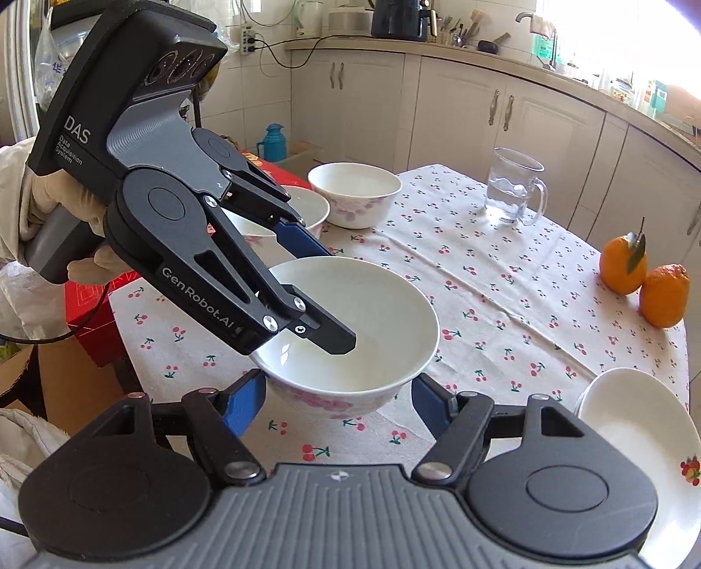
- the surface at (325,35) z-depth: 134 cm
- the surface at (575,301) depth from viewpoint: 32 cm
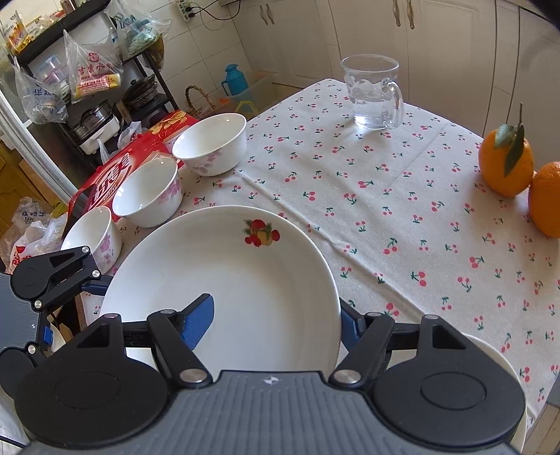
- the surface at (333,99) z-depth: 41 cm
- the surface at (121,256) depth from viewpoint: 33 cm
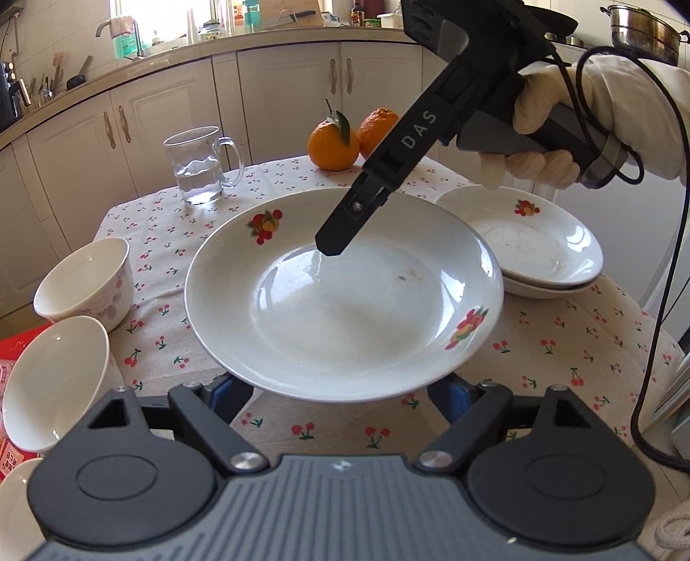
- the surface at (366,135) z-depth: 46 cm
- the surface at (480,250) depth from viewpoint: 18 cm
